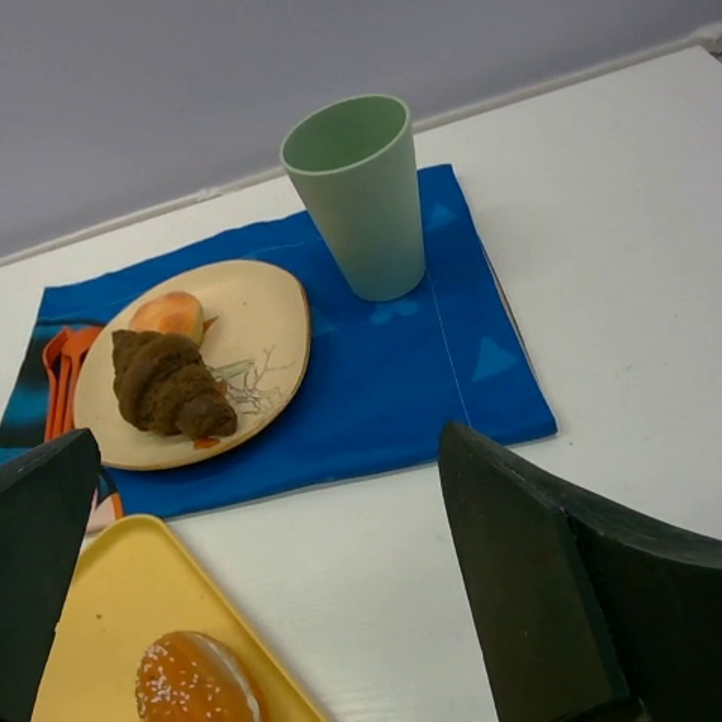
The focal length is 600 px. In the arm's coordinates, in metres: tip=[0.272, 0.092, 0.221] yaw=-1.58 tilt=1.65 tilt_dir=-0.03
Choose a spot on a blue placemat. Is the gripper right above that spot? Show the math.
Blue placemat: pixel (409, 364)
Where the gripper would land: (429, 677)
Offset right in the picture: about 0.021 m (as if seen from straight overhead; perspective puts the point's pixel left of the landing spot)
Offset up in the picture: about 0.190 m
Picture right, in the arm's axes = (cos(yaw), sin(yaw)) = (cos(-1.58), sin(-1.58)) = (-0.009, -1.000)
Picture up, in the arm's axes = (-sin(yaw), cos(yaw)) = (1.000, -0.009)
Move = offset right * picture right + offset up * picture up = 0.021 * (-0.009, -1.000) + 0.190 * (1.000, -0.009) = (0.190, -0.023) m
Target = tip + move = (0.272, 0.092) + (0.190, -0.023) = (0.462, 0.069) m
Distance to move = sqrt(0.190^2 + (-0.023)^2) = 0.191 m
Lined up (within 0.02 m)? 0.191 >= 0.02, so no
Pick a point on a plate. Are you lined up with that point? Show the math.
Plate: pixel (256, 346)
Where the gripper would land: (429, 677)
Offset right in the picture: about -0.088 m
Offset up in the picture: about 0.237 m
Picture right, in the arm's axes = (cos(yaw), sin(yaw)) = (cos(-1.58), sin(-1.58)) = (-0.009, -1.000)
Picture up, in the arm's axes = (-sin(yaw), cos(yaw)) = (1.000, -0.009)
Move = offset right * picture right + offset up * picture up = -0.088 * (-0.009, -1.000) + 0.237 * (1.000, -0.009) = (0.238, 0.086) m
Target = tip + move = (0.272, 0.092) + (0.238, 0.086) = (0.510, 0.178) m
Distance to move = sqrt(0.238^2 + 0.086^2) = 0.253 m
Lined up (within 0.02 m)? 0.253 >= 0.02, so no
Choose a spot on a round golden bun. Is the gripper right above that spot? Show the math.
Round golden bun: pixel (191, 680)
Where the gripper would land: (429, 677)
Offset right in the picture: about -0.101 m
Offset up in the picture: about -0.003 m
Picture right, in the arm's axes = (cos(yaw), sin(yaw)) = (cos(-1.58), sin(-1.58)) = (-0.009, -1.000)
Picture up, in the arm's axes = (-sin(yaw), cos(yaw)) = (1.000, -0.009)
Move = offset right * picture right + offset up * picture up = -0.101 * (-0.009, -1.000) + (-0.003) * (1.000, -0.009) = (-0.002, 0.101) m
Target = tip + move = (0.272, 0.092) + (-0.002, 0.101) = (0.270, 0.193) m
Distance to move = sqrt((-0.002)^2 + 0.101^2) = 0.101 m
Lined up (within 0.02 m)? 0.101 >= 0.02, so no
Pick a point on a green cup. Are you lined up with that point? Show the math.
Green cup: pixel (366, 127)
Where the gripper would land: (429, 677)
Offset right in the picture: about 0.034 m (as if seen from straight overhead; perspective puts the point's pixel left of the landing spot)
Offset up in the picture: about 0.313 m
Picture right, in the arm's axes = (cos(yaw), sin(yaw)) = (cos(-1.58), sin(-1.58)) = (-0.009, -1.000)
Picture up, in the arm's axes = (-sin(yaw), cos(yaw)) = (1.000, -0.009)
Move = offset right * picture right + offset up * picture up = 0.034 * (-0.009, -1.000) + 0.313 * (1.000, -0.009) = (0.313, -0.037) m
Target = tip + move = (0.272, 0.092) + (0.313, -0.037) = (0.585, 0.055) m
Distance to move = sqrt(0.313^2 + (-0.037)^2) = 0.315 m
Lined up (within 0.02 m)? 0.315 >= 0.02, so no
